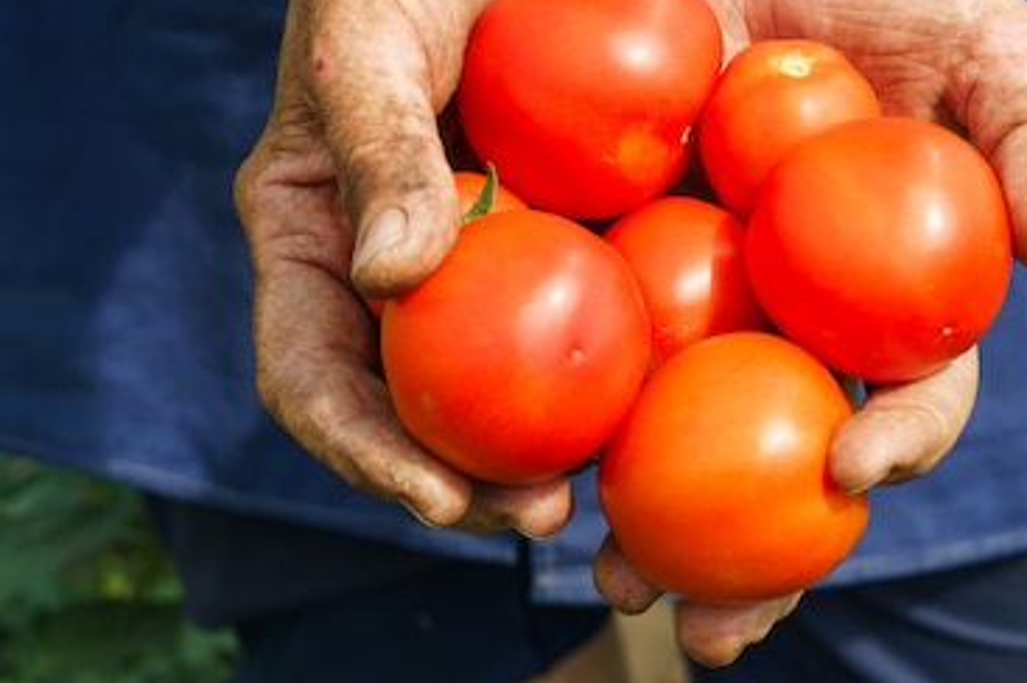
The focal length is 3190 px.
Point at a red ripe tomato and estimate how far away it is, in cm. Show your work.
Position in the image: (731, 474)
Edges: (709, 600), (756, 334)
Size in pixels = sqrt((756 - 709)^2 + (600 - 334)^2) = 270 px
True size: about 6.3 cm
Distance from the camera = focal length * true size / size in pixels = 3190 * 6.3 / 270 = 74.4 cm
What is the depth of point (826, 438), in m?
0.751
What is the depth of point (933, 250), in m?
0.753
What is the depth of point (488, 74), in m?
0.787
